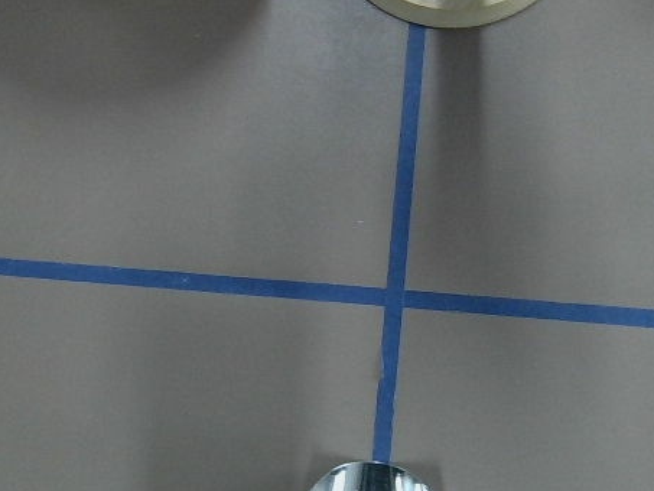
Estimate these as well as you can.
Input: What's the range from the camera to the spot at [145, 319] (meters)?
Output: ~0.376 metres.
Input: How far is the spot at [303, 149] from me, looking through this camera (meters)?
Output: ~0.385 metres.
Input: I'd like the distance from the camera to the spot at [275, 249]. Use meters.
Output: ~0.378 metres.
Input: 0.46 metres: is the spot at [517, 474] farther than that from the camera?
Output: No.
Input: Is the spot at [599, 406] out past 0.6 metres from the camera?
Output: No.
